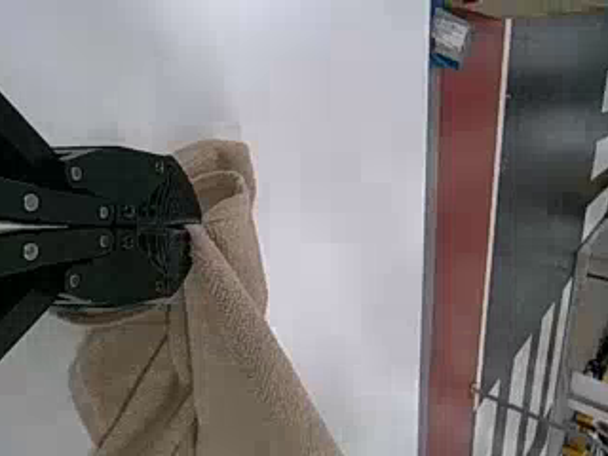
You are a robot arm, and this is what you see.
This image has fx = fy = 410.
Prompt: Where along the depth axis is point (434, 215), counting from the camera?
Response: 2299 millimeters

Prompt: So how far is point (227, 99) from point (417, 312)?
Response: 432 millimeters

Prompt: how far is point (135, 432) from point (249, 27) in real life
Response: 313 millimeters

